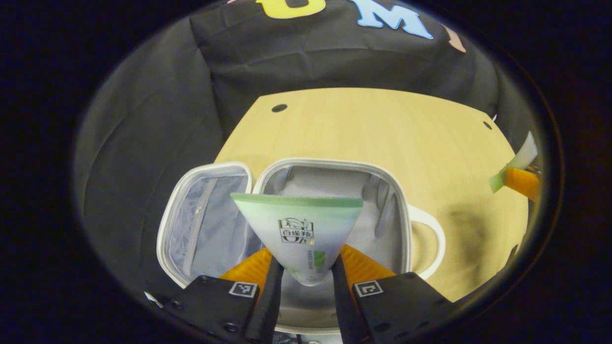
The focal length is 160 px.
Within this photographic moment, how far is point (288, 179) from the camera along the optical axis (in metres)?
0.29

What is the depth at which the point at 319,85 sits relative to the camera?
734 mm

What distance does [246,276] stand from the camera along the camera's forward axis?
0.247 ft

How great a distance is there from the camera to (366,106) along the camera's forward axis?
1.525ft

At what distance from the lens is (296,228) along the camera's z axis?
0.07 metres

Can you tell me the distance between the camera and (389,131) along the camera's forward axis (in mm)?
369

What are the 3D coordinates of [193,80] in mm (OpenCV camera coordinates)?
(-692, -645, 611)

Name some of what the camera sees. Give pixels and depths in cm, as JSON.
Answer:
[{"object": "green-white tube", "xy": [302, 231], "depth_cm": 6.7}, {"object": "open suitcase", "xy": [331, 168], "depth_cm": 24.8}]

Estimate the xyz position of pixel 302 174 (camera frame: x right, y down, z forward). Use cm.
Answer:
(-0.7, 0.5, 27.9)

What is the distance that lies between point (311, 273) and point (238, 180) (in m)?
0.24

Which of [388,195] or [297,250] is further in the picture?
[388,195]

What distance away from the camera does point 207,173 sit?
30.9 centimetres

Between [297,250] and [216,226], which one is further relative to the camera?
[216,226]

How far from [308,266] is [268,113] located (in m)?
0.58

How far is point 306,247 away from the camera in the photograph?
0.07 m

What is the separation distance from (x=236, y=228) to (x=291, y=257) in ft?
0.52

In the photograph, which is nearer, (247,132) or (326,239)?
(326,239)

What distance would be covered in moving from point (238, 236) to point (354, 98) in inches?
23.34
